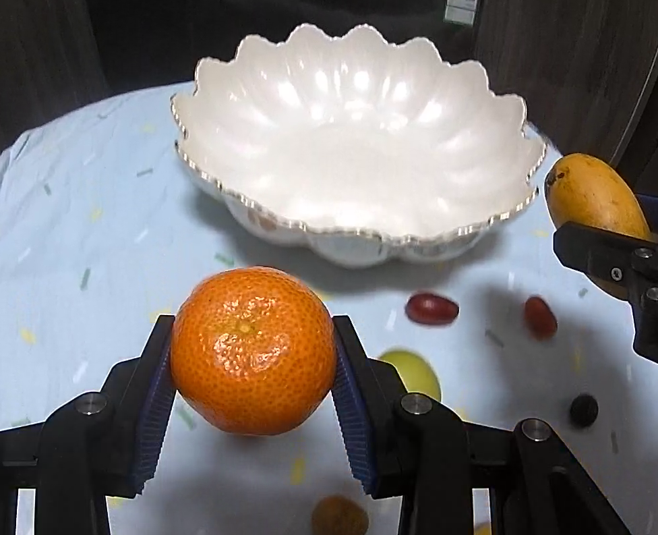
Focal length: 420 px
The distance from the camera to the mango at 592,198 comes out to 147 millimeters.
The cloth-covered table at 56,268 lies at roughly 248 millimeters from the camera.
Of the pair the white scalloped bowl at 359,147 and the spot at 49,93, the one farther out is the spot at 49,93.
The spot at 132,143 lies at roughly 338 millimeters from the camera.
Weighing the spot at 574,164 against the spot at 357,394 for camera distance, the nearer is the spot at 357,394.
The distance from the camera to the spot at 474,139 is 342 millimeters.
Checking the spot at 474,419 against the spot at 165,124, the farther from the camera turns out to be the spot at 165,124.
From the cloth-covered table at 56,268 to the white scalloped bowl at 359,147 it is 266 millimeters.
